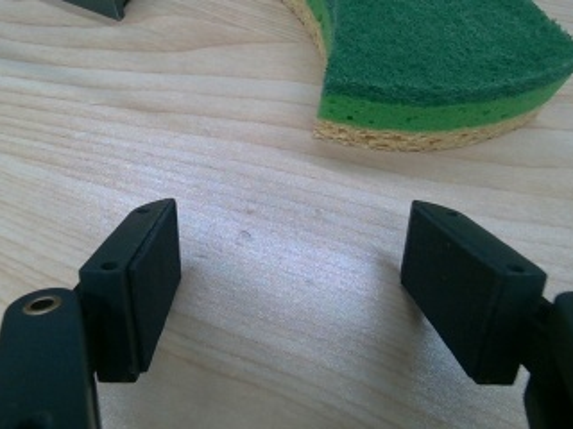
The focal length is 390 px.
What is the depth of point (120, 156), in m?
0.13
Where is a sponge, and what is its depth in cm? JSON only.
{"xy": [439, 61], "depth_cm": 10.8}
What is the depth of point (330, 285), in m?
0.10
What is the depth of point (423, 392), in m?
0.09
